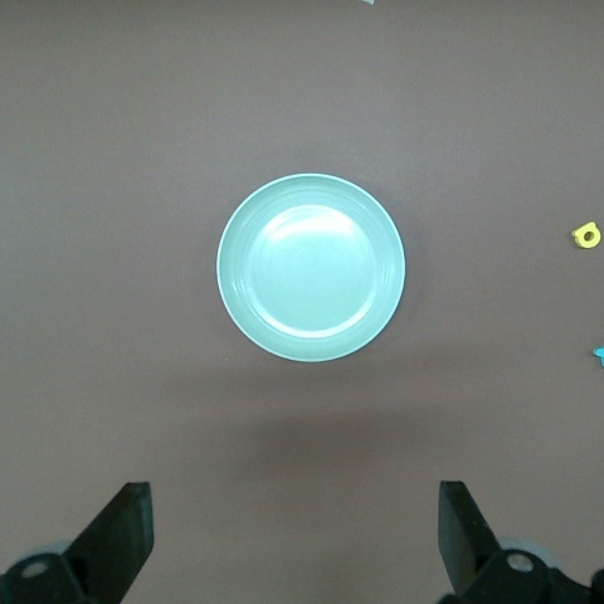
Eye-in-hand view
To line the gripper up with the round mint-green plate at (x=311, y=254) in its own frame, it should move 1 cm to the left and 9 cm up.
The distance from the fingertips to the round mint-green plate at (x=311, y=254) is 38 cm.
